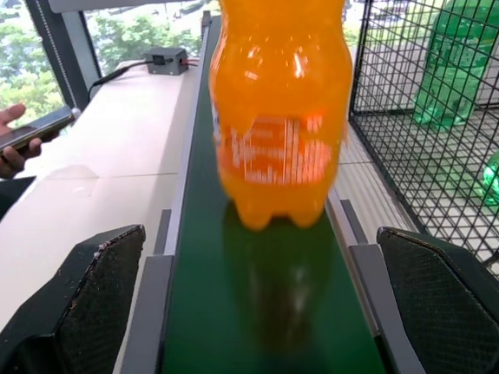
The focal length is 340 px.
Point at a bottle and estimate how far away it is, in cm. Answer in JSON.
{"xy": [281, 73], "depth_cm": 14.0}
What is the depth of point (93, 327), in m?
0.067
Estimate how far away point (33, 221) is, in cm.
31.3
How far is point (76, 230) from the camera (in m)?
0.298
